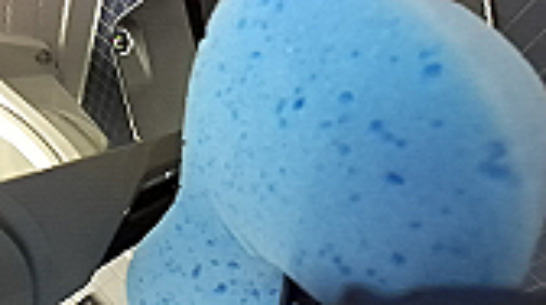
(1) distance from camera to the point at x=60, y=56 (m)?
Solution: approx. 0.948m
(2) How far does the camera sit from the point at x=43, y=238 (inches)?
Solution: approx. 5.6in
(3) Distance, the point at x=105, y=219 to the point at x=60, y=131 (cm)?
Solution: approx. 63.5cm
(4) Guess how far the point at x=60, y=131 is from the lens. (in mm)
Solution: approx. 670mm
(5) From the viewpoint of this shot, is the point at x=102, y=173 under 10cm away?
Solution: no
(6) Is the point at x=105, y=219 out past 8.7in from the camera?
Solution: no
